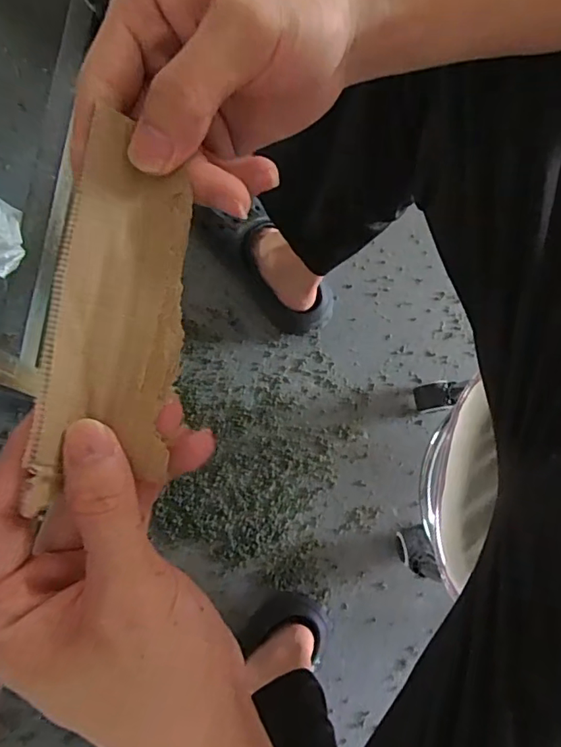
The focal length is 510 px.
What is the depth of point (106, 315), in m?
0.182
